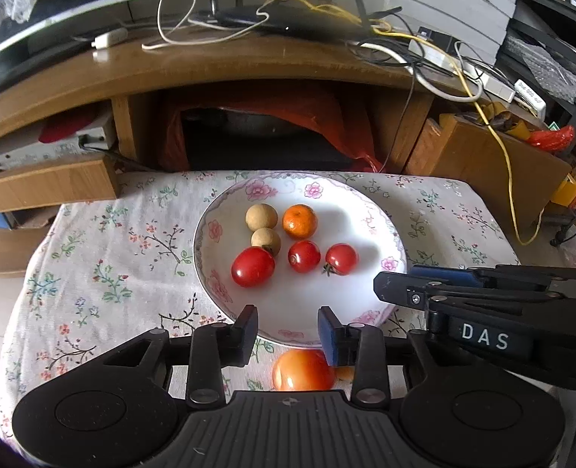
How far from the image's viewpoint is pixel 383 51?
31.7 centimetres

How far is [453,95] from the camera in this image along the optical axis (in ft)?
1.040

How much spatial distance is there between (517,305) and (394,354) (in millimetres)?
52

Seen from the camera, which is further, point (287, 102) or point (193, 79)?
point (287, 102)

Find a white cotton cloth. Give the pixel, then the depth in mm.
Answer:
(113, 265), 229 mm

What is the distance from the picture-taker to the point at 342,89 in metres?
0.485

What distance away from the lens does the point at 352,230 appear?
281 mm

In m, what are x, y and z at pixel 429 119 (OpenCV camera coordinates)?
(0.234, -0.194, 0.400)

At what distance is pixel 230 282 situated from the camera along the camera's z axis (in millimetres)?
224

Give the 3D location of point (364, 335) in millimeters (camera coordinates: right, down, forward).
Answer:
(27, 36, 93)

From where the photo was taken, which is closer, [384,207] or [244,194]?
[244,194]

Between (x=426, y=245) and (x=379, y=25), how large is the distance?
40.4 cm

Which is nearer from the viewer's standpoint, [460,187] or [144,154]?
[144,154]

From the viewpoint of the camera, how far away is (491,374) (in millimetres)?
57

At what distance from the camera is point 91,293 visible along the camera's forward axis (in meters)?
0.206

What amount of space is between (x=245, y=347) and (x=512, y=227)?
599 millimetres

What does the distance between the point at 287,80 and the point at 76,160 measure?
314mm

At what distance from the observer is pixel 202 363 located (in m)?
0.074

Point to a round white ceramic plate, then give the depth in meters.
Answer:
[381, 234], 0.263 meters
